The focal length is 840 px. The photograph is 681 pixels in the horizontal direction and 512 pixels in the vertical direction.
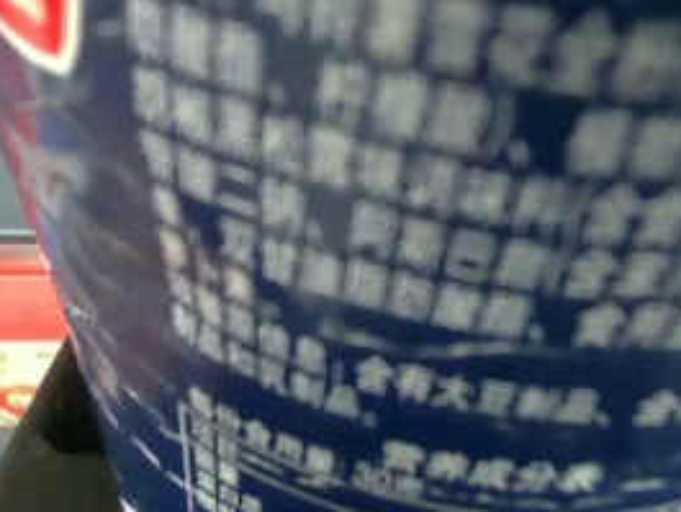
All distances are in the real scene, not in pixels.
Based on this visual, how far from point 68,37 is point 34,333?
28.4cm

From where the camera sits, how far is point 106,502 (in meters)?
0.078

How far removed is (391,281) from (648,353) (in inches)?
0.54

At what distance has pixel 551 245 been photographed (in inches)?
1.55

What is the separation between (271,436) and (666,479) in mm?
24

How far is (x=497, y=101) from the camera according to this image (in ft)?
0.115

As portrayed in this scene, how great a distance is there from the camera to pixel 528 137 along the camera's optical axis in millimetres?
36

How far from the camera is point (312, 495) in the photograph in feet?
0.187

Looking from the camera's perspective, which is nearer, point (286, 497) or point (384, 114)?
point (384, 114)

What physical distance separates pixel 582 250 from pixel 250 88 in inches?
0.66

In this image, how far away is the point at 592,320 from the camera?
0.042 metres

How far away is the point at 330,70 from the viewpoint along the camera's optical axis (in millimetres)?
36

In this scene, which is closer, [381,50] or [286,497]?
[381,50]

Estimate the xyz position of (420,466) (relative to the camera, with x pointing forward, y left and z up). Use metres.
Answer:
(0.052, -0.005, -0.013)

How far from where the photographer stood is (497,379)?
46mm

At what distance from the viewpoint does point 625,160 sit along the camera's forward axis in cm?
3.6

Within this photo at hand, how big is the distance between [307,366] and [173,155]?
0.014 meters

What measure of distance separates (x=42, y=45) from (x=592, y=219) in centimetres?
2.7

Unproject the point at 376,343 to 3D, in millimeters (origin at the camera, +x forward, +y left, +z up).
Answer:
(45, -2, -5)

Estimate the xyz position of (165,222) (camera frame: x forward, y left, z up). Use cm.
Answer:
(4.4, 0.9, 0.2)
